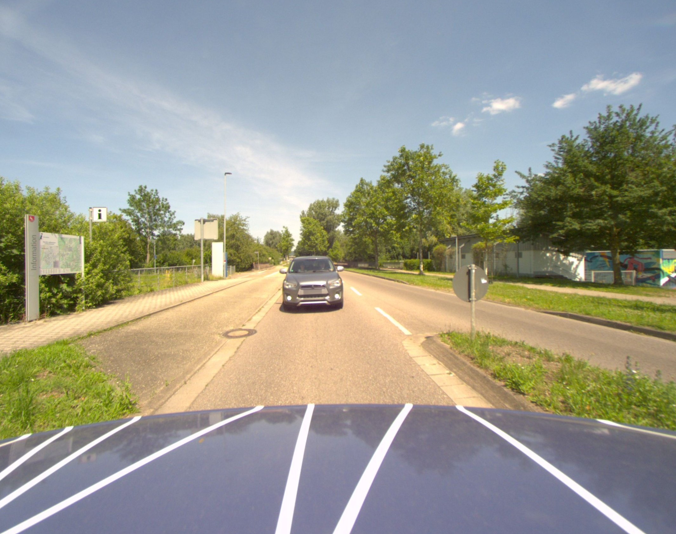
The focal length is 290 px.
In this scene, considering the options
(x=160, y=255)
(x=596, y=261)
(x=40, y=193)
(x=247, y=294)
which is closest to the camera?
(x=40, y=193)

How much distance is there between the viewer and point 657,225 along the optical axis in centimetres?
1663

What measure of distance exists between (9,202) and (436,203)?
25.2 meters

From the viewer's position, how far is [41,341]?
16.8 ft

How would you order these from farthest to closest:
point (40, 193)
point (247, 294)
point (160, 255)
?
point (160, 255), point (247, 294), point (40, 193)

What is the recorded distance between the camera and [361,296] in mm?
11883

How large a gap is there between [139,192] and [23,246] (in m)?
43.6

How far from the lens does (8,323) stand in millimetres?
5835

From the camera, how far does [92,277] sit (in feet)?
24.2

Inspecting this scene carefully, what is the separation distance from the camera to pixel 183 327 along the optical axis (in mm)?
6744

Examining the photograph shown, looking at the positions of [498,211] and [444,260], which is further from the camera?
[444,260]

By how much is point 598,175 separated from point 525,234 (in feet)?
21.9

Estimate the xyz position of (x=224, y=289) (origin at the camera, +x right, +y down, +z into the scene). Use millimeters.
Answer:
(-5914, 1140, 14389)

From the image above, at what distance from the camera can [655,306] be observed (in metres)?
12.0

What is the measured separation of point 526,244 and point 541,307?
1951 cm

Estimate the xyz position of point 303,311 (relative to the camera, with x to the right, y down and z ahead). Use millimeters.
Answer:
(-1152, 1373, 8943)

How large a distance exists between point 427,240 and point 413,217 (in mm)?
32088

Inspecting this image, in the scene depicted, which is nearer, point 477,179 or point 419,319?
point 419,319

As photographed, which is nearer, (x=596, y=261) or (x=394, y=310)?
(x=394, y=310)

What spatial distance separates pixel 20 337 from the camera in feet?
17.4

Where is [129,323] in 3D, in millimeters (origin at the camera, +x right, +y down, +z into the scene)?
(-5188, 1402, 6706)

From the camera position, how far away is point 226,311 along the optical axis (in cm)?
897

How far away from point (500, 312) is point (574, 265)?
73.8 feet
